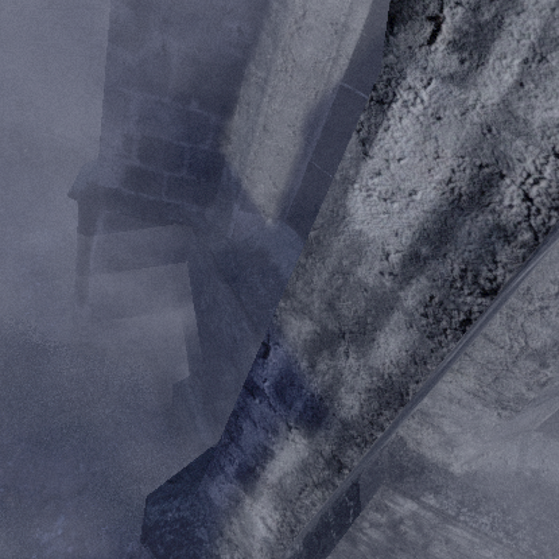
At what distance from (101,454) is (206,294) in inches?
78.8

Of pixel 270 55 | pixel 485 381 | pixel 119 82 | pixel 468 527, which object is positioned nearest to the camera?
pixel 485 381

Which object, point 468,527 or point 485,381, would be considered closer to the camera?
point 485,381

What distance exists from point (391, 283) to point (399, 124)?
41 cm

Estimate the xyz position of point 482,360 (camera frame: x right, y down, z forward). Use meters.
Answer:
(1.12, 0.43, 2.41)

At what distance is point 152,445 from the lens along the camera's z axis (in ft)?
15.4

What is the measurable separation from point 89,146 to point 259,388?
7.32 meters

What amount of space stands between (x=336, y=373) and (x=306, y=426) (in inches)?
11.2

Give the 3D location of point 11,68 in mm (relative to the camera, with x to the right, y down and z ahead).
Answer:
(-4453, -3533, 6938)

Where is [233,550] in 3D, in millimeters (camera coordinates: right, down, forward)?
(-212, 1253, 2144)

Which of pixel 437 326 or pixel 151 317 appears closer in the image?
pixel 437 326

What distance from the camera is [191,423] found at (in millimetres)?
4979

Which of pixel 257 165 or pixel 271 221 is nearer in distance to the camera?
pixel 257 165

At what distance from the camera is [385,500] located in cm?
303

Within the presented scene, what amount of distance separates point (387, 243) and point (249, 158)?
106 inches

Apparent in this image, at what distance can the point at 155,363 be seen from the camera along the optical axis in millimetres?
5596

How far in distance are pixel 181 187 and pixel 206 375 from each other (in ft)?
6.55

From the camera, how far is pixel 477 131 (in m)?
0.88

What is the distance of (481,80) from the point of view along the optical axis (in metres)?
0.84

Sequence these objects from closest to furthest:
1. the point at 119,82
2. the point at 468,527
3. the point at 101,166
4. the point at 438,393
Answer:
the point at 438,393 < the point at 468,527 < the point at 119,82 < the point at 101,166

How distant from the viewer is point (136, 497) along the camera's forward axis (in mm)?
4397

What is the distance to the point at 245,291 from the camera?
3744mm

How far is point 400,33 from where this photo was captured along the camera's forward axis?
2.99 ft
